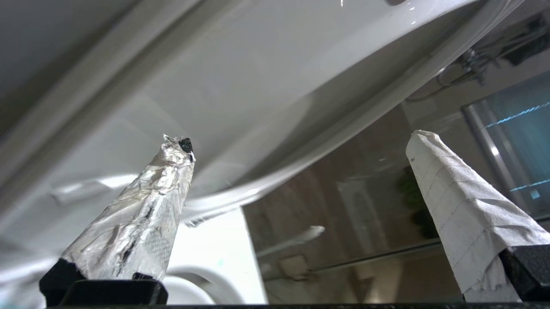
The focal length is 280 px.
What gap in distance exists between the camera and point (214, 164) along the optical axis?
31.2cm

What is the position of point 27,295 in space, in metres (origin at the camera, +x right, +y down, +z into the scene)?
(-0.230, 0.127, 0.257)

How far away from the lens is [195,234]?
0.445 meters

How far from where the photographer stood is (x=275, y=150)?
37.2 cm

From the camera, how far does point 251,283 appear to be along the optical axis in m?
0.500

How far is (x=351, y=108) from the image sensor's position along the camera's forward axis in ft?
1.127

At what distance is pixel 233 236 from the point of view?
511mm

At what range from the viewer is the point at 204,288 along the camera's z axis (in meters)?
0.479

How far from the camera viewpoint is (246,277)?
49.8 cm

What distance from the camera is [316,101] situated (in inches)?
12.41

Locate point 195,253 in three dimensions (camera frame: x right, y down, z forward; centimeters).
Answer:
(-12.4, 14.9, 43.2)
